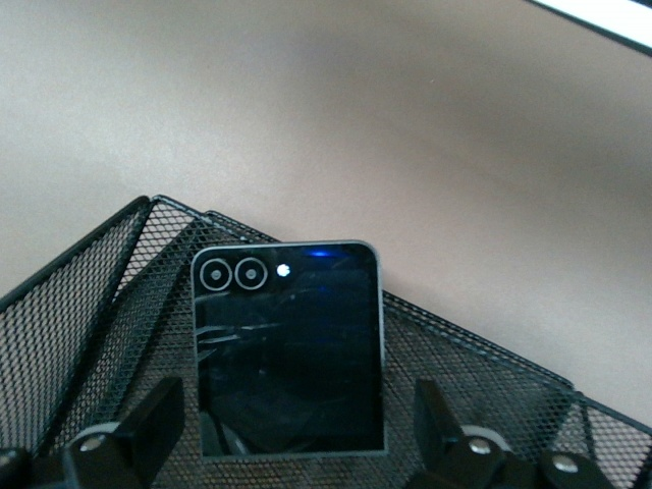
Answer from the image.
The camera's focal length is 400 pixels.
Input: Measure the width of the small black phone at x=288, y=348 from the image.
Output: 7 cm.
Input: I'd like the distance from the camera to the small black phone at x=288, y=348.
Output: 15 cm.
